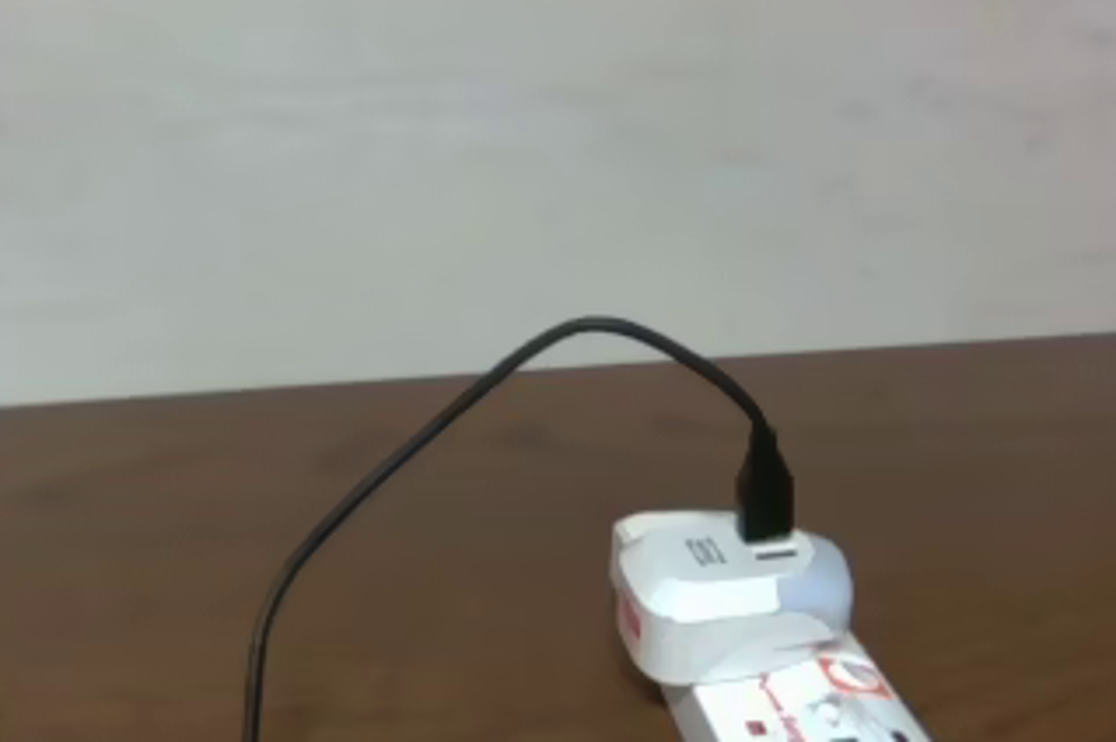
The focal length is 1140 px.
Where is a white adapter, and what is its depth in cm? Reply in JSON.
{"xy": [732, 603], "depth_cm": 33.6}
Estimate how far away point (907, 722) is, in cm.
33.4
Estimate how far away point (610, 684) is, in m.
0.390
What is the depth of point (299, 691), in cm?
39.3
